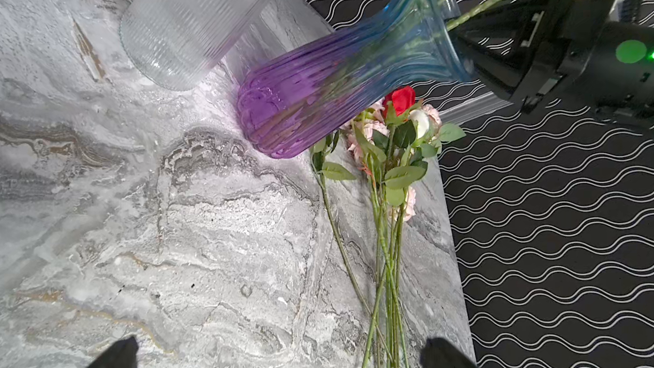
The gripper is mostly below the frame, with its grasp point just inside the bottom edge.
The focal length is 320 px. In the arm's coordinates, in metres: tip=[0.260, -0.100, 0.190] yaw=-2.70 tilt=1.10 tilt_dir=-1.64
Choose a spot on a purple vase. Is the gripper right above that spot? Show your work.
Purple vase: pixel (310, 91)
Going straight down, the gripper lands at: (91, 344)
Offset right in the image ≈ 0.122 m
Offset up in the image ≈ 0.206 m
Image right, in the arm's axes = (cos(yaw), sin(yaw)) = (cos(-2.70), sin(-2.70)) = (-0.904, -0.427)
Image up, in the arm's axes = (-sin(yaw), cos(yaw)) = (0.427, -0.904)
Move = offset right * image right + offset up * image up = 0.122 * (-0.904, -0.427) + 0.206 * (0.427, -0.904) = (-0.022, -0.238) m
Goal = tip + move = (0.260, -0.100) + (-0.022, -0.238) = (0.238, -0.338) m
Length of the move = sqrt((-0.022)^2 + (-0.238)^2) = 0.239 m
Lined up (within 0.02 m)? 0.239 >= 0.02, so no
